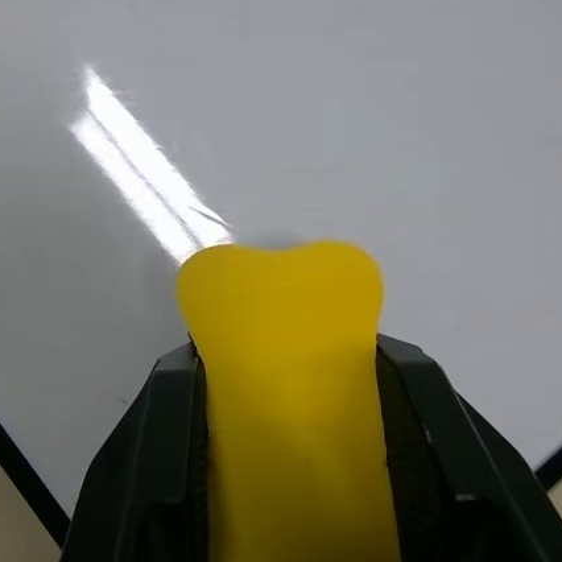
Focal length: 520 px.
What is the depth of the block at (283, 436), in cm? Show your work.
Physical span ≈ 2.7 cm
Edge pixels: (212, 442), (383, 430)
Span in the image = √((383 - 212)² + (442 - 430)²) = 171 px
Distance = focal length × physical span / span in the image = 520 × 2.7 / 171 = 8.2 cm
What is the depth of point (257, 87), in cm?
12.1
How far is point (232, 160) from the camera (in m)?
0.118
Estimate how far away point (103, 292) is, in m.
0.110
